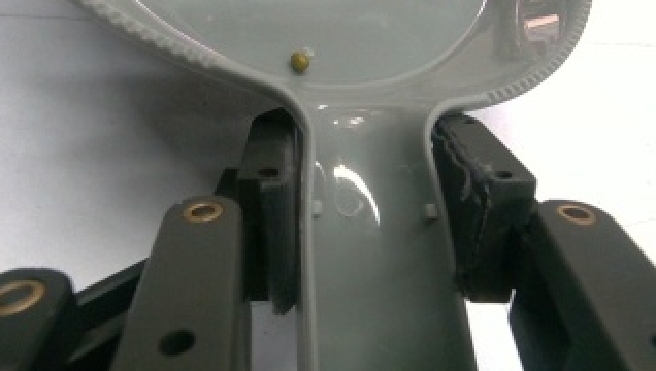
- Let me check the distance from the spot at 287,369 to the glossy grey dustpan located at 341,34.
A. 43 millimetres B. 93 millimetres
- B
- Let me check the distance from the spot at 283,242 to the spot at 100,277.
A. 161 millimetres B. 112 millimetres C. 55 millimetres D. 78 millimetres
- C
- Let me check the distance from the spot at 197,205 to the spot at 273,118.
A. 70 millimetres B. 34 millimetres
- B
